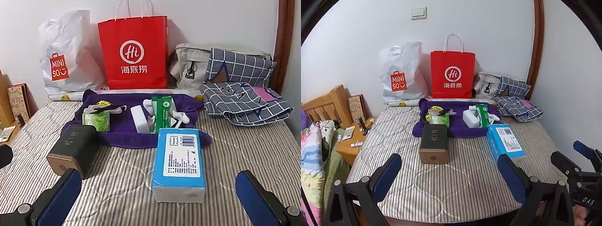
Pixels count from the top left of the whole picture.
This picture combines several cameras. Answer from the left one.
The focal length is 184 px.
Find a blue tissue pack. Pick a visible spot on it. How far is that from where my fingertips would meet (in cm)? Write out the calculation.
Where the fingertips would meet: pixel (160, 168), depth ≈ 12.9 cm
Blue tissue pack: pixel (179, 163), depth ≈ 32.6 cm
Ahead = object depth - fingertip depth = 32.6 - 12.9 = 19.7 cm
Right of the fingertips ≈ 3.6 cm
Down from the fingertips ≈ 4.6 cm
Straight-line distance = sqrt(ahead^2 + right^2 + down^2) = sqrt(19.7^2 + 3.6^2 + 4.6^2) = 20.5 cm
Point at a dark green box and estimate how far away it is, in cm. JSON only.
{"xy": [73, 149], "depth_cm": 35.4}
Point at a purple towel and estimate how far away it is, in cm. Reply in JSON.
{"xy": [122, 133], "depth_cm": 43.4}
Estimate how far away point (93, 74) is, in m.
0.658
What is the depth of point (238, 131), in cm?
48.4
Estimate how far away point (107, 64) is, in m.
0.641
